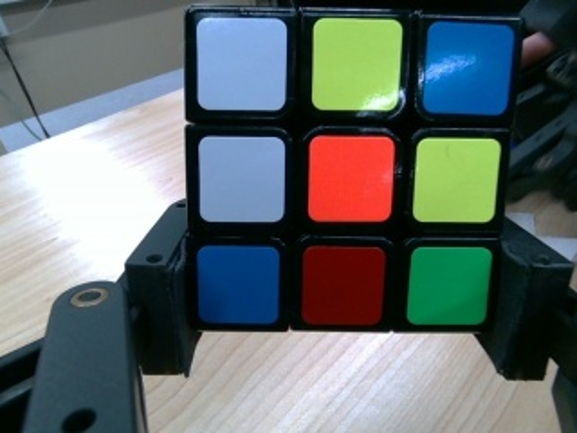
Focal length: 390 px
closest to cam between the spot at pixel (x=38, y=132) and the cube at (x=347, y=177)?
the cube at (x=347, y=177)
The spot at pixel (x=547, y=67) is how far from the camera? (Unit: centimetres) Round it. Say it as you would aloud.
twenty-one centimetres
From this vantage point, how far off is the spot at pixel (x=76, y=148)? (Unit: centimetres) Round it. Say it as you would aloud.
thirty-nine centimetres
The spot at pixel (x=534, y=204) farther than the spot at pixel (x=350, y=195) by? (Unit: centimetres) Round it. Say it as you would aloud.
nineteen centimetres
